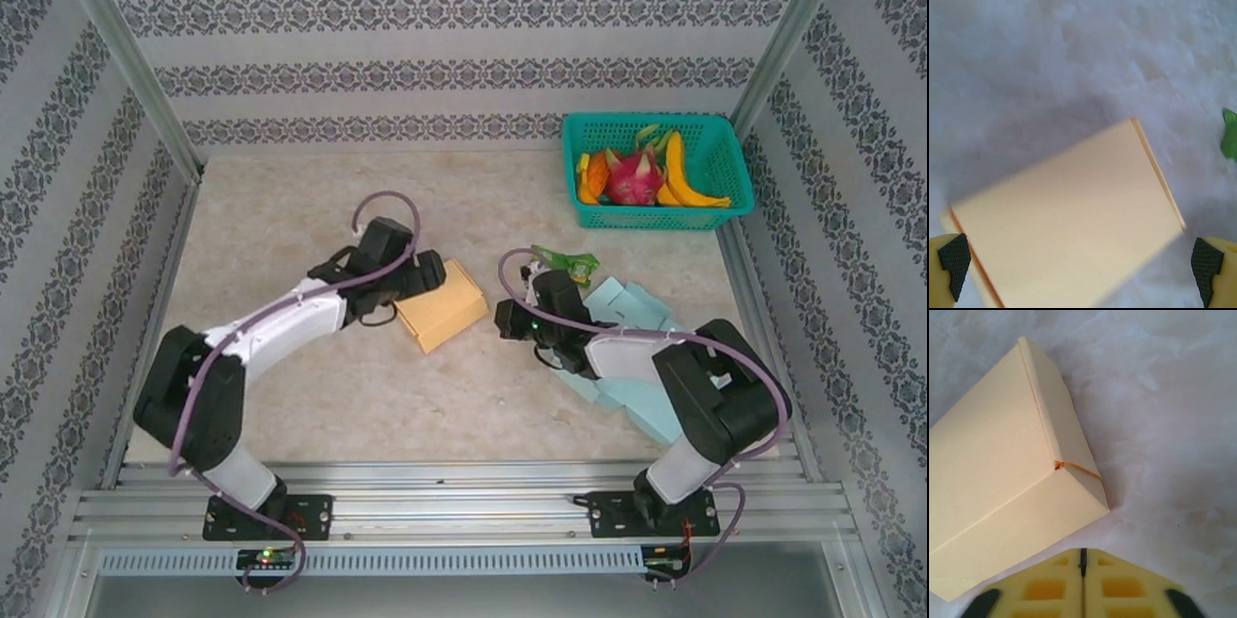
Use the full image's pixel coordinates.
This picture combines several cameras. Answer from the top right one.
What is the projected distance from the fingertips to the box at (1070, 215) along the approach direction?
~2.6 in
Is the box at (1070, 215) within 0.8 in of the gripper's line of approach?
No
